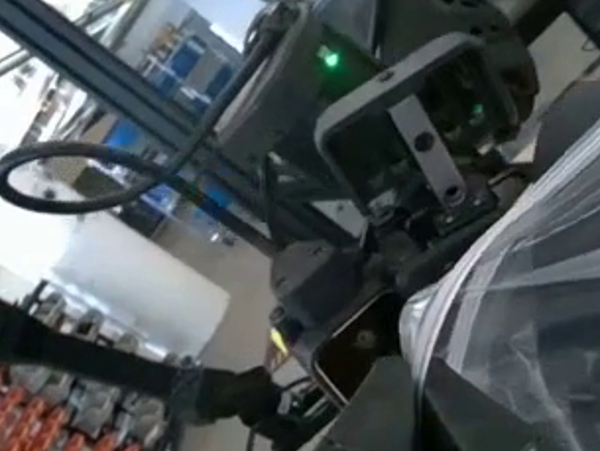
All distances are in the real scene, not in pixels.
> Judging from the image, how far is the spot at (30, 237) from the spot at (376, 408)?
Around 14 feet
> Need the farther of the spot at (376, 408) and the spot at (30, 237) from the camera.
The spot at (30, 237)
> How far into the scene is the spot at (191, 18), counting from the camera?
Around 15 feet
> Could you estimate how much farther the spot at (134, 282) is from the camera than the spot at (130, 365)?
Around 11 feet
